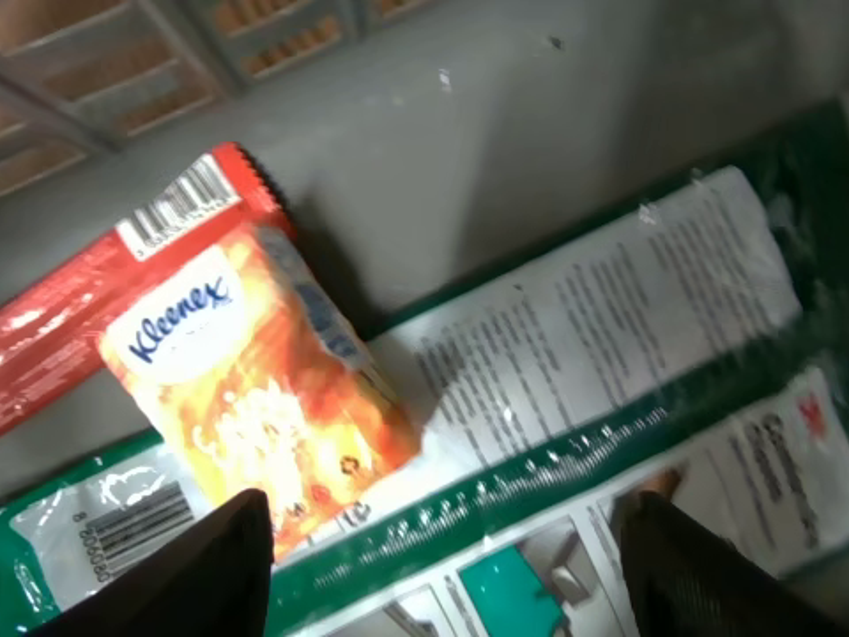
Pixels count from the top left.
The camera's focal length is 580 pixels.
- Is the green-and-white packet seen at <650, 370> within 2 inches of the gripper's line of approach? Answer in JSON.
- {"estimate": false}
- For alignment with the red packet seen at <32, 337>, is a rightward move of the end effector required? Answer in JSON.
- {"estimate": false}
